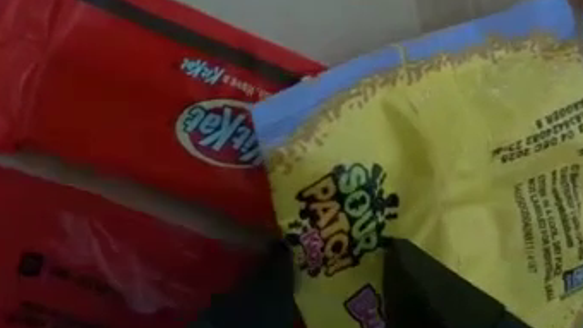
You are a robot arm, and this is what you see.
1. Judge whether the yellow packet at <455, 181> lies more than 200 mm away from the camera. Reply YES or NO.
NO
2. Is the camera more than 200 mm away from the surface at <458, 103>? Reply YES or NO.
NO
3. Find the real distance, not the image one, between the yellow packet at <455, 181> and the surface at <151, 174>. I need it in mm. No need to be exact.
59
